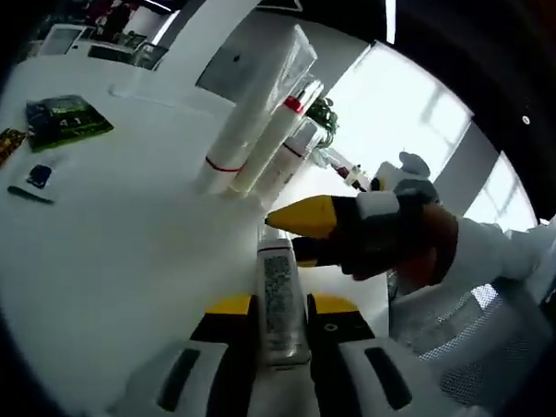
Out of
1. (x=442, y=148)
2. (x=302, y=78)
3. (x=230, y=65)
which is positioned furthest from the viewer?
(x=230, y=65)

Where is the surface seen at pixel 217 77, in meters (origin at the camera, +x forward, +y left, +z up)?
(2.621, 1.036, 2.180)

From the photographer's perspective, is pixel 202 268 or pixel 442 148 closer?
pixel 202 268

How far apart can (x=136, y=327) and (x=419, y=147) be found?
2.733m

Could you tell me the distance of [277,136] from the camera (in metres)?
0.205

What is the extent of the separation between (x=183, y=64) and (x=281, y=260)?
9.709 ft

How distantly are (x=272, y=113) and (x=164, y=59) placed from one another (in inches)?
107.25

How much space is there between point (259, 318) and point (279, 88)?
0.180 meters

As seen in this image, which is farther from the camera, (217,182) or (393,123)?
(393,123)

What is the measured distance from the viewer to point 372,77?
1.918 meters

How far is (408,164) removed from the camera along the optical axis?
182 millimetres

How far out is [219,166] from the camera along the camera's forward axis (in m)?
0.180

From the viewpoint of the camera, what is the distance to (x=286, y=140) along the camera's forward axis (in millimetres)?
204

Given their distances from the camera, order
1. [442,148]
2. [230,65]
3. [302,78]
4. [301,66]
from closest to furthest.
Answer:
[301,66] < [302,78] < [442,148] < [230,65]

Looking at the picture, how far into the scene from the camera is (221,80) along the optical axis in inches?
103.03

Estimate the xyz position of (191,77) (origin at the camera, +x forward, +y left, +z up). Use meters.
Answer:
(2.148, 1.272, 1.897)

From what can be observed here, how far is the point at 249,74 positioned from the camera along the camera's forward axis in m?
2.466

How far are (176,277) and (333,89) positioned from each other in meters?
2.721

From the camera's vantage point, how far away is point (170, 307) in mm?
87

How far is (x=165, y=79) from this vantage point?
564 millimetres

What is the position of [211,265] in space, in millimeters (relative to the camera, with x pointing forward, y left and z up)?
(131, 48, -41)

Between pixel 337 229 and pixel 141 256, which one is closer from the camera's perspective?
pixel 141 256

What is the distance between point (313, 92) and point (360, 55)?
9.240 feet
